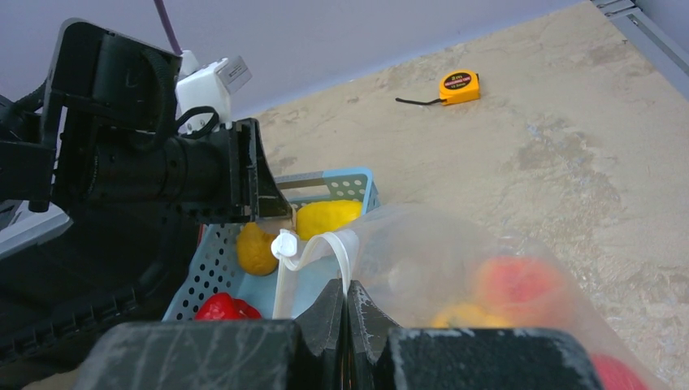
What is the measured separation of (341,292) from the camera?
0.396 ft

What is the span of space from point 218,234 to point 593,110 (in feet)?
1.595

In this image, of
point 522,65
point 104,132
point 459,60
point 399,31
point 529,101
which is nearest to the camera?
point 104,132

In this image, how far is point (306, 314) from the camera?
98 millimetres

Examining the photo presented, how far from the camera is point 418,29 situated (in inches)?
24.47

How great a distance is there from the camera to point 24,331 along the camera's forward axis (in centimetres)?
38.5

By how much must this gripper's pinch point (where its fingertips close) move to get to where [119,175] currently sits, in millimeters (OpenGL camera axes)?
(-157, 52, -95)

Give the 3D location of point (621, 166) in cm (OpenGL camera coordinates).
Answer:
(28.4, 3.4, -36.6)

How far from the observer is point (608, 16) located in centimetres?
53.2

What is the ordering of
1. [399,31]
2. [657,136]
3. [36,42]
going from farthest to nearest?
[36,42]
[399,31]
[657,136]

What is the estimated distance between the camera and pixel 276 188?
38.0cm

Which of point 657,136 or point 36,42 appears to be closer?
point 657,136

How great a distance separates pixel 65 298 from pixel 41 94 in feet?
0.791

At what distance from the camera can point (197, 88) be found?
315mm

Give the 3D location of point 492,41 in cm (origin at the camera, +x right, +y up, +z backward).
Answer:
(23.6, 26.4, -58.2)

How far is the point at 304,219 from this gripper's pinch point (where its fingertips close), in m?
0.274

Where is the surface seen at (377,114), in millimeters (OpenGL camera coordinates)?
(44, 141, -581)

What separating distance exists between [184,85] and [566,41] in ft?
1.722

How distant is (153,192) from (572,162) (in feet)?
1.373

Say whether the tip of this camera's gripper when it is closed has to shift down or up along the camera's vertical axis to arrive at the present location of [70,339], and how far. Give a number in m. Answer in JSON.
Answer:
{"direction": "down", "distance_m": 0.117}

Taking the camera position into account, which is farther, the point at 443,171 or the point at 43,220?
the point at 443,171

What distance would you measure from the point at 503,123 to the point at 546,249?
0.192 metres

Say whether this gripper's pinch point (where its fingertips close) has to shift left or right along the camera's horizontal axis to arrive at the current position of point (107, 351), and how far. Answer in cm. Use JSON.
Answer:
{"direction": "left", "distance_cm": 2.0}

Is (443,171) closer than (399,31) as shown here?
Yes

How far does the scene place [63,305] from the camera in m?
0.373

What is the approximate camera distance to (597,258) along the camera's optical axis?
0.321 metres

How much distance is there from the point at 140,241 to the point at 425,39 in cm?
55.4
